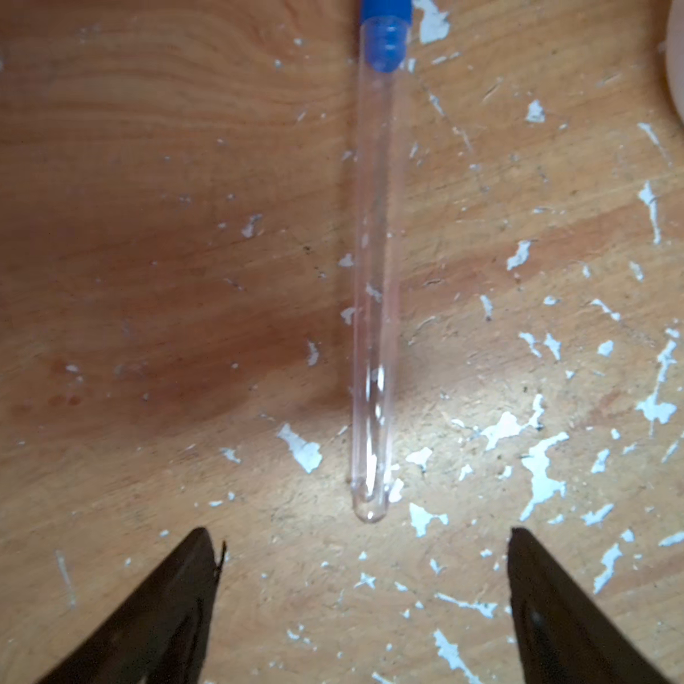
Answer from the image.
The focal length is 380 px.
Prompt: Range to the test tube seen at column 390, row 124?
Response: 4.9 in from the camera.

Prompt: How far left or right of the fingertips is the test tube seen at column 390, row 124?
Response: Probably 0.3 in to the right.

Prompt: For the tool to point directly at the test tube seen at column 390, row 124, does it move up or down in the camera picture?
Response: Nudge it up.

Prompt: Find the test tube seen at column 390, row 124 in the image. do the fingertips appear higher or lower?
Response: In the image, the fingertips appear lower than the test tube seen at column 390, row 124.

